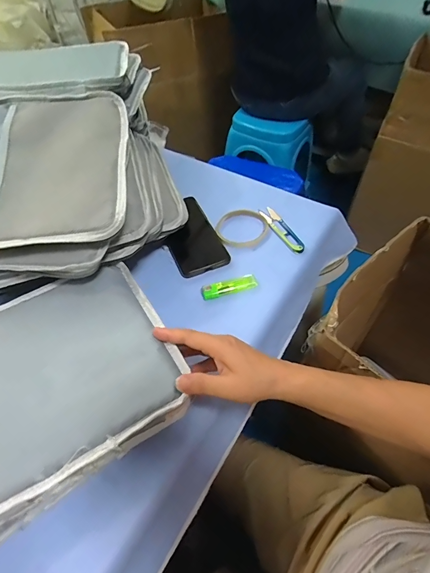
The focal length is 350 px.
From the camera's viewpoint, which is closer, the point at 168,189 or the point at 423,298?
the point at 168,189

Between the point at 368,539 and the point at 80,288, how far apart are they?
0.436m

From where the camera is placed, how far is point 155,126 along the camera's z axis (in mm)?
1152

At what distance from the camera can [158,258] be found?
55.6 cm

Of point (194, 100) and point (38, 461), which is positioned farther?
point (194, 100)

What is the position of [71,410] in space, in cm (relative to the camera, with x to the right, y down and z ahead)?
(-14.1, 12.2, 34.4)

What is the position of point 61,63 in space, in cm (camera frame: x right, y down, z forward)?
(-23.8, -34.7, 54.6)

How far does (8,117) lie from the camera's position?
1.489 ft

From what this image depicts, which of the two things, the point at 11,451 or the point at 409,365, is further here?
the point at 409,365

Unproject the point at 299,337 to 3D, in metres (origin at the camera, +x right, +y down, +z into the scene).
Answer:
(0.196, 0.119, 0.818)

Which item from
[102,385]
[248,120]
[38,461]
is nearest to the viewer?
[38,461]

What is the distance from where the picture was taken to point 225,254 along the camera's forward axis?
545mm

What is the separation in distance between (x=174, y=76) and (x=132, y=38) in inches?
8.92

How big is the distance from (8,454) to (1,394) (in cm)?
6.3

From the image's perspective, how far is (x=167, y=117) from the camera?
1.714m

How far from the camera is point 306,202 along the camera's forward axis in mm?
623

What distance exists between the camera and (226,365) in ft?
1.162

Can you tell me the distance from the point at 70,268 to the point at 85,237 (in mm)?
44

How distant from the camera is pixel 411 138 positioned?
1.049 meters

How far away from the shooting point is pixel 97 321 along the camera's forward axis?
40.5 centimetres

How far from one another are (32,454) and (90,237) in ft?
0.724

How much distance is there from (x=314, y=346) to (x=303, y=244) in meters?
0.158

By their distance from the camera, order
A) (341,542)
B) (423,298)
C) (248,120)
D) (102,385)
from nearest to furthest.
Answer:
(102,385) < (341,542) < (423,298) < (248,120)
